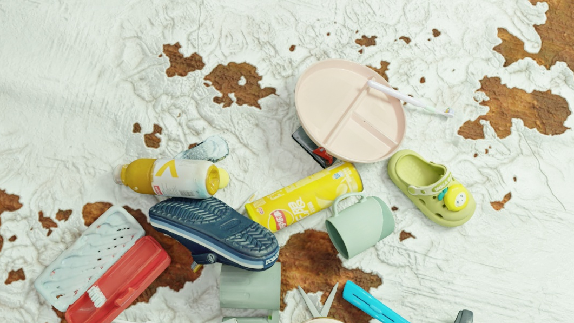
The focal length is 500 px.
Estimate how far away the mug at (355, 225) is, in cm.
90.1
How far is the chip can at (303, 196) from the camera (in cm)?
91.0
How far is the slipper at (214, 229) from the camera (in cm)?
85.9
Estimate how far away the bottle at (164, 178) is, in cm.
88.0
